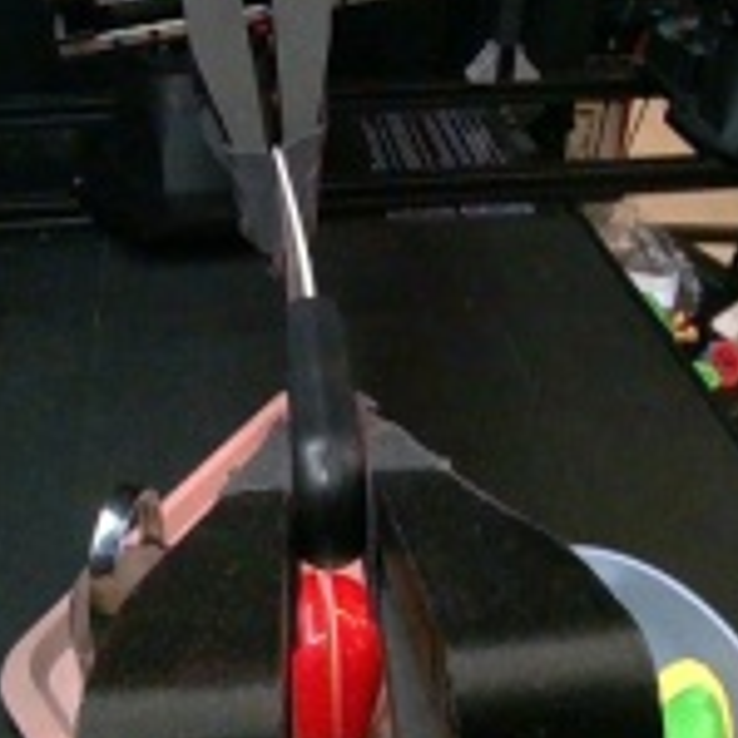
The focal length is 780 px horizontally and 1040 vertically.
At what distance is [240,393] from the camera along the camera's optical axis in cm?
46.3

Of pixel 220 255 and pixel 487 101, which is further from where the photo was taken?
pixel 487 101

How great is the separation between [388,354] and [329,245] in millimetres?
110

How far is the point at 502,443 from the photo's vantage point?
0.451 metres

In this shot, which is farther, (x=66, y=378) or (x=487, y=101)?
(x=487, y=101)

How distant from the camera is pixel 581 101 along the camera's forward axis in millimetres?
776

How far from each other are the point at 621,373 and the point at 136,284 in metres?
0.325

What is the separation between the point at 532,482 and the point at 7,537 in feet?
0.904

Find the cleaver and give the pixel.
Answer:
(289, 195)

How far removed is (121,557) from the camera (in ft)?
0.998

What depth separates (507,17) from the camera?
76.7 centimetres

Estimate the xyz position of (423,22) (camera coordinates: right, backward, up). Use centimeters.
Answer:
(5.3, -76.8, 25.8)

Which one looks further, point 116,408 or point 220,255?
point 220,255

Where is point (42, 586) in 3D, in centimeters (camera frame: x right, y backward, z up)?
(-15.6, -36.2, -7.8)

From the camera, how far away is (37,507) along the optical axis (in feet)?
1.290

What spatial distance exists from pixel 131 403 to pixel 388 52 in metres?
0.441

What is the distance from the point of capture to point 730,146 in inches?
27.55

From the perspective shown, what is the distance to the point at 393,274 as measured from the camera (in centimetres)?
55.8
